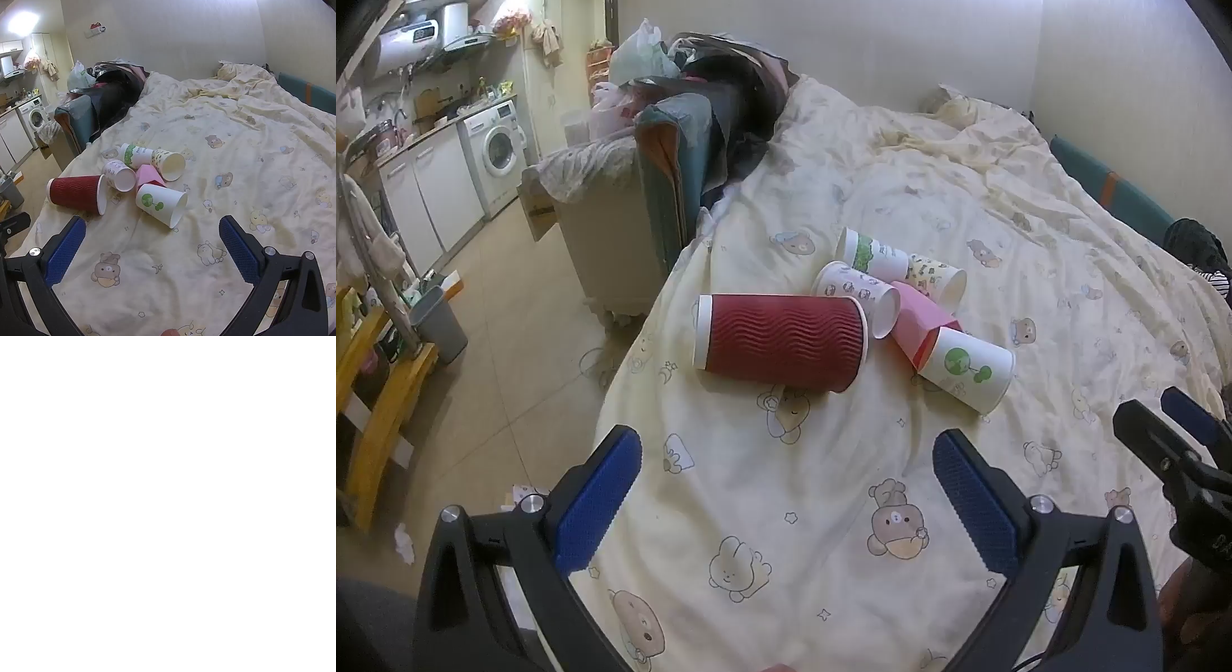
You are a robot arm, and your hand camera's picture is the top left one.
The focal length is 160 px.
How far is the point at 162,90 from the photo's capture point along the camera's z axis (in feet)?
3.259

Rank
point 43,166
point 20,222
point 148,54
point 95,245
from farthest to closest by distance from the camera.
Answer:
point 43,166
point 148,54
point 95,245
point 20,222

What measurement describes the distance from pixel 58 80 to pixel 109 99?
9.193ft

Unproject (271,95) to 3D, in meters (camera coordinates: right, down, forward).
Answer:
(0.680, -0.465, 0.827)

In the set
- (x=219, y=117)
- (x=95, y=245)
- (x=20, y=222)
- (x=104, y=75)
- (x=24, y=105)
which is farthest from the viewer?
(x=24, y=105)

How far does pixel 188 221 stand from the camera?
0.301 meters

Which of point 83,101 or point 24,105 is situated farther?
point 24,105

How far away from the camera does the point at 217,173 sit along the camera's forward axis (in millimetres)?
395

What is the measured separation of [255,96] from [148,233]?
106.0cm

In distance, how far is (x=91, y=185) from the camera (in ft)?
0.953

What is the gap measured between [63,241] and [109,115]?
0.792 metres

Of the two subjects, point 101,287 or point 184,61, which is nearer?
point 101,287

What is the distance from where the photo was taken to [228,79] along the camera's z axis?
1.082 m

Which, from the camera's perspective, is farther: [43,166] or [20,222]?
[43,166]

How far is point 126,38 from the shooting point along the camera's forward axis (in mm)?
1181

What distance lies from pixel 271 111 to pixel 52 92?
3.315m

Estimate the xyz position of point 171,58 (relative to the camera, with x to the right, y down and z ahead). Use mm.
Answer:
(62, -1056, 1325)

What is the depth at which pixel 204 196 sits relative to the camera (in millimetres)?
347

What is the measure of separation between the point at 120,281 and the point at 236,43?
1902mm

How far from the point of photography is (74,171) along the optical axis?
395 mm

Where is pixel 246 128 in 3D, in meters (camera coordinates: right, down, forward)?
(0.309, -0.152, 0.570)

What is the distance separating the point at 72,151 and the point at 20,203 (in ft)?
3.766

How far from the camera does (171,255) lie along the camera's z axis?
0.247 metres
